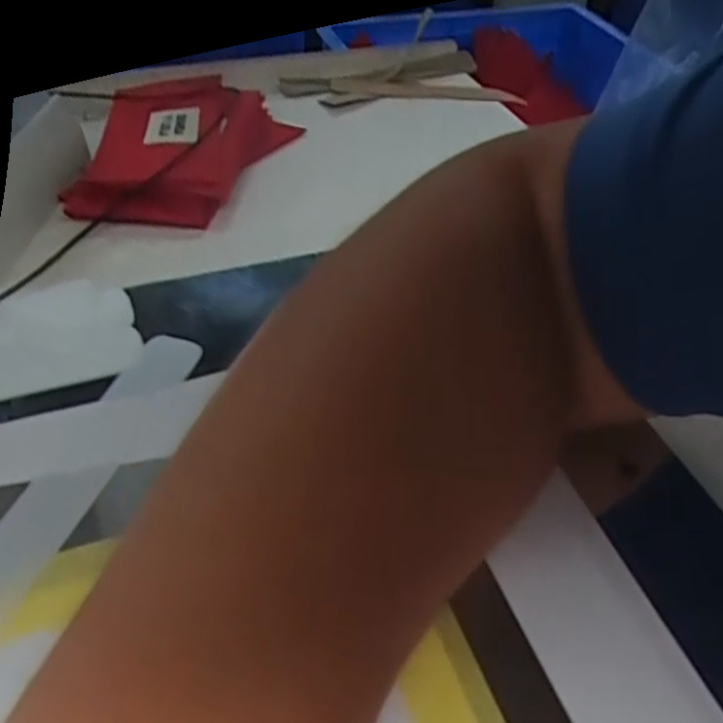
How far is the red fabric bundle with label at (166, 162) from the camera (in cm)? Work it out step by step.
Edge pixels: (60, 199), (303, 128)
Actual size ~ 17.2 cm
Size in the image = sqrt((303 - 60)**2 + (199 - 128)**2) = 253 px
Focal length ~ 670 px
Distance from the camera = focal length * actual size / size in the image = 670 * 17.2 / 253 = 45.5 cm
